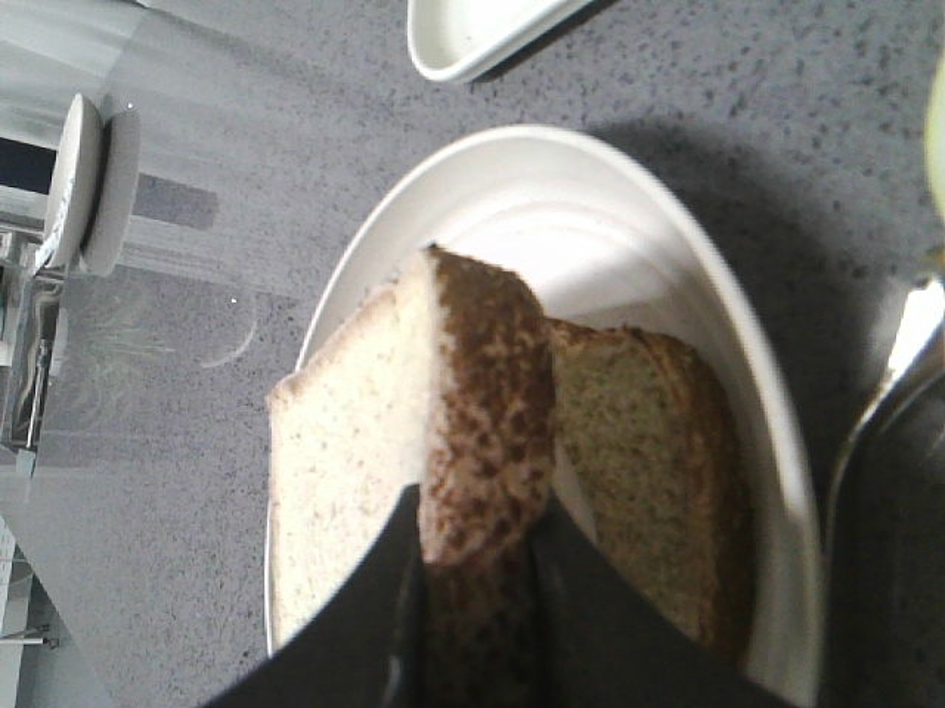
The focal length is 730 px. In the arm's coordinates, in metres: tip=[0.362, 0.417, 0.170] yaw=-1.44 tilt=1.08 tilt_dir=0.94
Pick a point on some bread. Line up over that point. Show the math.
Bread: at (644, 416)
Spot straight below the gripper: (605, 537)
Offset right in the image ≈ 0.011 m
Offset up in the image ≈ 0.020 m
Image right, in the arm's axes = (cos(yaw), sin(yaw)) = (cos(-1.44), sin(-1.44)) = (0.130, -0.991)
Image up, in the arm's axes = (-sin(yaw), cos(yaw)) = (0.991, 0.130)
Move = offset right · image right + offset up · image up = 0.011 · (0.130, -0.991) + 0.020 · (0.991, 0.130) = (0.021, -0.008) m
Goal = tip + move = (0.362, 0.417) + (0.021, -0.008) = (0.383, 0.409) m
Length of the move = √(0.021² + (-0.008)²) = 0.022 m
Already lined up (within 0.02 m)? 0.022 ≥ 0.02, so no
